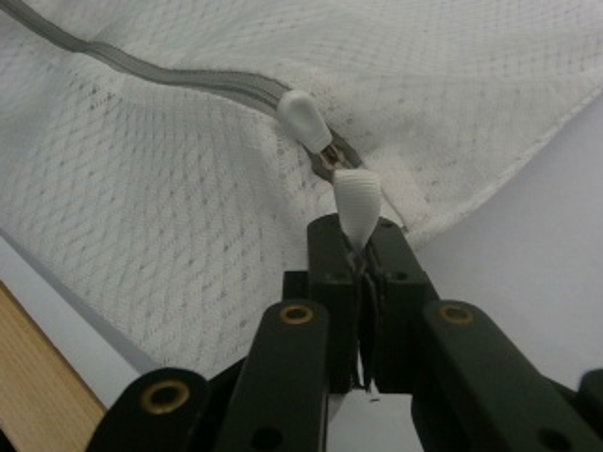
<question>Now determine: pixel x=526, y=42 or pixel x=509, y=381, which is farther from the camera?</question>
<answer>Pixel x=526, y=42, it's more distant.</answer>
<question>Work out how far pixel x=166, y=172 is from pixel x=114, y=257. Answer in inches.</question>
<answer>Close to 1.6 in.</answer>
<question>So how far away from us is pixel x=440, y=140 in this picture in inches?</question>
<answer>Maybe 6.7 in.</answer>
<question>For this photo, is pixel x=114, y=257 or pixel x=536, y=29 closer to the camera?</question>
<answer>The nearer one is pixel x=114, y=257.</answer>
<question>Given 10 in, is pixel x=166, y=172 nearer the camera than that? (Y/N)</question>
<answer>Y</answer>
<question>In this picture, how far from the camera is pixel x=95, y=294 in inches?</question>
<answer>About 6.5 in.</answer>
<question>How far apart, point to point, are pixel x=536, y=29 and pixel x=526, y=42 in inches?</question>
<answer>It comes to 0.7 in.</answer>
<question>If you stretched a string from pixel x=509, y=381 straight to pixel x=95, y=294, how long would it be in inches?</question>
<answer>I'd say 6.2 in.</answer>
